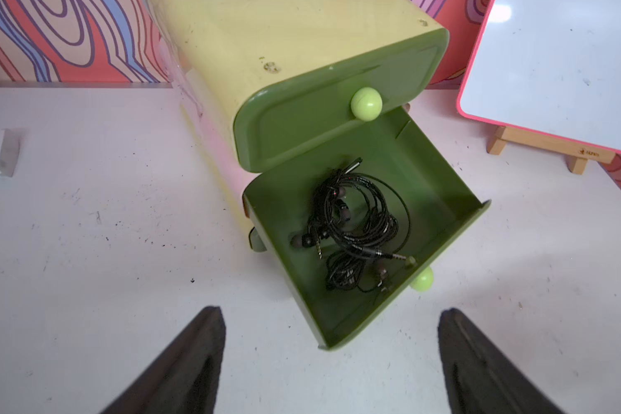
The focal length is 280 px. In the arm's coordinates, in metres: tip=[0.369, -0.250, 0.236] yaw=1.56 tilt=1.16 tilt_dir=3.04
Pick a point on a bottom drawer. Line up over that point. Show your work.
Bottom drawer: at (399, 156)
Spot straight below the gripper: (296, 377)
Error right in the image ≈ 0.097 m
Error up in the image ≈ 0.195 m
Image right, in the arm's axes = (cos(yaw), sin(yaw)) = (cos(1.56), sin(1.56)) = (0.011, 1.000)
Image up, in the arm's axes = (-sin(yaw), cos(yaw)) = (-1.000, 0.011)
Move = error right · image right + error up · image up = 0.097 · (0.011, 1.000) + 0.195 · (-1.000, 0.011) = (-0.194, 0.099) m
Target = tip + move = (0.369, -0.250) + (-0.194, 0.099) = (0.175, -0.151) m
Length of the move = √((-0.194)² + 0.099²) = 0.218 m
Lined up already (within 0.02 m)? 0.218 ≥ 0.02, so no
